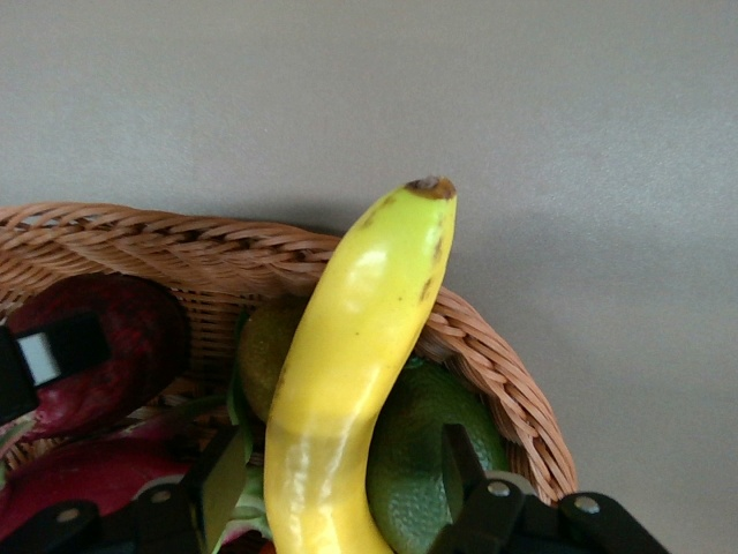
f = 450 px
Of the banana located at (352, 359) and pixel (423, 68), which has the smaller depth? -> The banana located at (352, 359)
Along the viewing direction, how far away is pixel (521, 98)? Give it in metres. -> 0.214 metres
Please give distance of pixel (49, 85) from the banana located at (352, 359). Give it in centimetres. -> 24.6 centimetres
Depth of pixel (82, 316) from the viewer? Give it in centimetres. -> 16.4 centimetres
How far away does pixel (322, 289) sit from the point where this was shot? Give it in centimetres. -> 14.7 centimetres
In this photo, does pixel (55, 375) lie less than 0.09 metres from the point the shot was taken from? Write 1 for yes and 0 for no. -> 0
